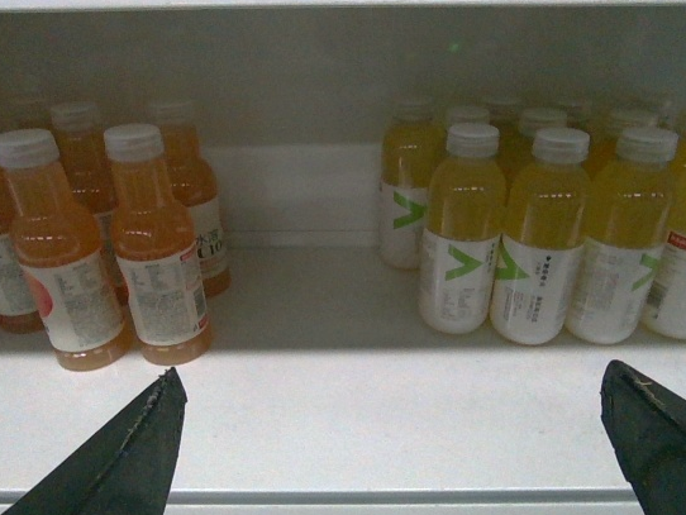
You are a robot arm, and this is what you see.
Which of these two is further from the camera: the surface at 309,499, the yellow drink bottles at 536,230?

The yellow drink bottles at 536,230 lies farther out.

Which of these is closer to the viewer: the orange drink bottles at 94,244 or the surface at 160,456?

That's the surface at 160,456.

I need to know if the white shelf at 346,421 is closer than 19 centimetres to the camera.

no

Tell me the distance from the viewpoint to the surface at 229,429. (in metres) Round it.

Roughly 0.37 metres from the viewpoint.

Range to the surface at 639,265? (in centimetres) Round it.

Estimated at 40 centimetres.

